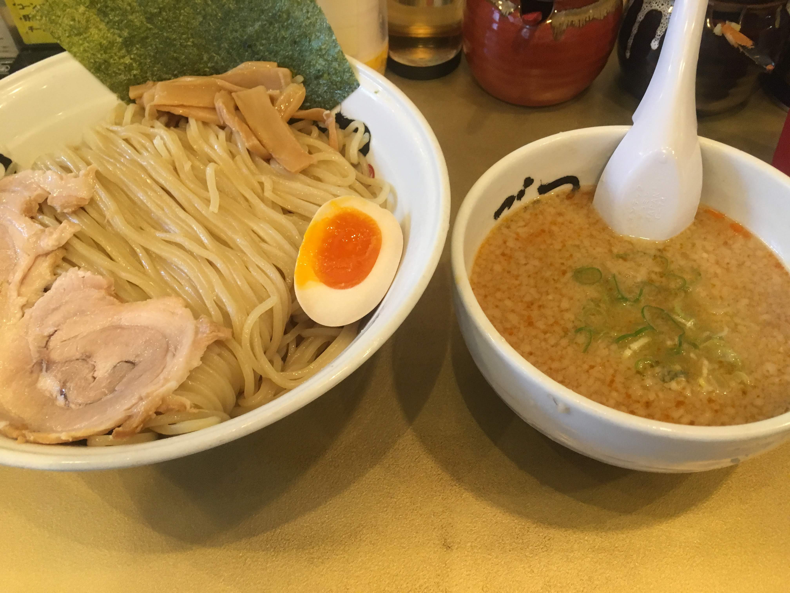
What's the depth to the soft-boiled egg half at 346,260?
286 mm.
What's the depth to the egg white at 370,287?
276 mm.
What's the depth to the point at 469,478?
279 mm.
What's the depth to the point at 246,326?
276 mm.
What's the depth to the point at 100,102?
340 mm.
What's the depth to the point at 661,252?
301 mm.
